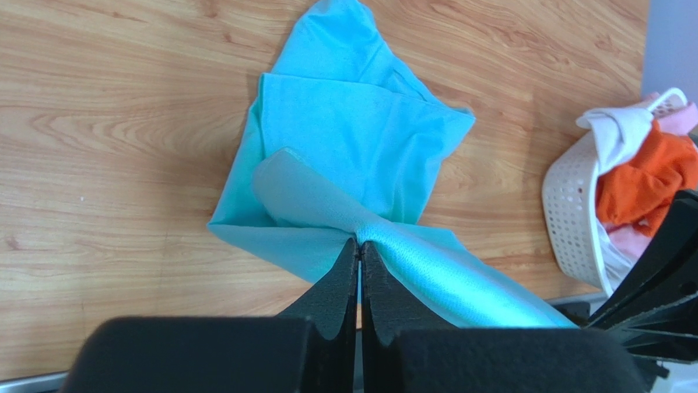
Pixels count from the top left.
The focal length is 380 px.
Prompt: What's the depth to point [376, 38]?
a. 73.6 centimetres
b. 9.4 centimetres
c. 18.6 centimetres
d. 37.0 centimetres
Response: d.

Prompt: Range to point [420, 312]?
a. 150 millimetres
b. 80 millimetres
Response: b.

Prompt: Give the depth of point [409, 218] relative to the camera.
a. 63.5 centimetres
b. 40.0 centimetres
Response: b.

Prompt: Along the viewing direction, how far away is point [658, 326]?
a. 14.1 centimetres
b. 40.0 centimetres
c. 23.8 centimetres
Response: c.

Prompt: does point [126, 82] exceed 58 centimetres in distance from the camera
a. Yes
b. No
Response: b.

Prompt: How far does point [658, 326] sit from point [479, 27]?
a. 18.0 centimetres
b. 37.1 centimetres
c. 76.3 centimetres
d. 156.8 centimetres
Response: b.

